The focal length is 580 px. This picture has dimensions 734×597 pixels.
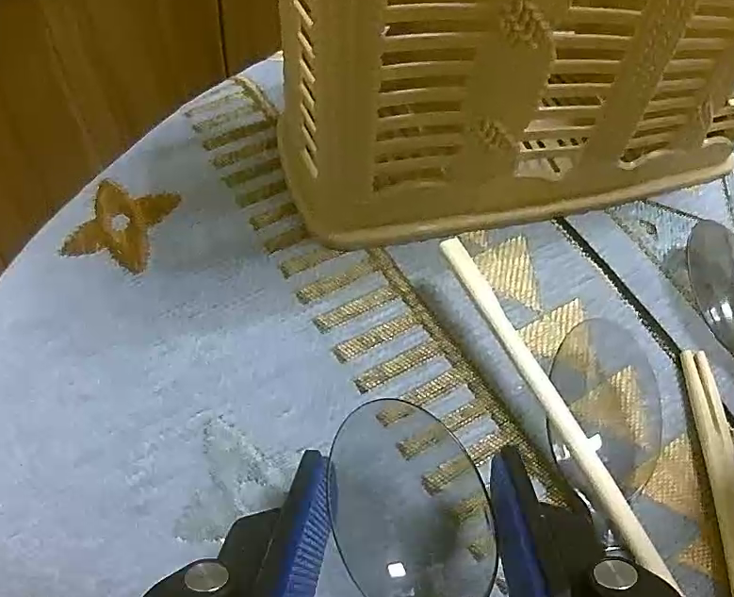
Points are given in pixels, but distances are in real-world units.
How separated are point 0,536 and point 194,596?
0.099 m

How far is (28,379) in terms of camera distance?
6.05 inches

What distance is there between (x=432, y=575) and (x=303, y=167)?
0.122 meters

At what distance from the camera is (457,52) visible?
12.8 centimetres

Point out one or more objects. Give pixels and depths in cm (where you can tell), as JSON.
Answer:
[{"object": "clear spoon", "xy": [415, 530]}, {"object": "tan slatted utensil basket", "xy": [536, 11], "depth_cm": 11.9}, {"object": "round patterned table", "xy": [85, 379], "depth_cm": 15.5}]

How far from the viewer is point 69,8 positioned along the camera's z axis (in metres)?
0.303

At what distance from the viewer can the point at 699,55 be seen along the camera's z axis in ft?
0.468

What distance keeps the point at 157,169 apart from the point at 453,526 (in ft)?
0.511

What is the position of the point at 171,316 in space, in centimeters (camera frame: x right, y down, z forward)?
(-5.8, 0.5, 16.7)

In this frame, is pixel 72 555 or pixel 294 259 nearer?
pixel 72 555

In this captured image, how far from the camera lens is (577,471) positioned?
0.144 meters

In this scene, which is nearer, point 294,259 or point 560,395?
point 560,395

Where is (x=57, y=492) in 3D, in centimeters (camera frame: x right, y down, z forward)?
(-8.6, 5.1, 13.7)

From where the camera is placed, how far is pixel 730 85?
15.9cm

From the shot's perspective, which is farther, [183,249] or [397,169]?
[183,249]

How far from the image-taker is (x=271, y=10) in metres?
0.369

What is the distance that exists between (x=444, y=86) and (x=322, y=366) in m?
0.081

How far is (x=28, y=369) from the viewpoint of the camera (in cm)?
15.6
